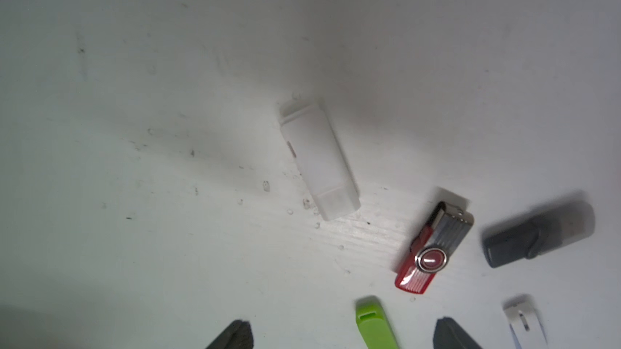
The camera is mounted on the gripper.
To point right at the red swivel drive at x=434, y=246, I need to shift 4.6 centimeters right and 0.7 centimeters up.
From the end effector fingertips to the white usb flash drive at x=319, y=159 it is 6.9 centimeters.
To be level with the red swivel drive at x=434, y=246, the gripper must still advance 4.0 centimeters.
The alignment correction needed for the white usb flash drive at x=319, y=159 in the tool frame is 1.3 centimeters left and 4.9 centimeters up.
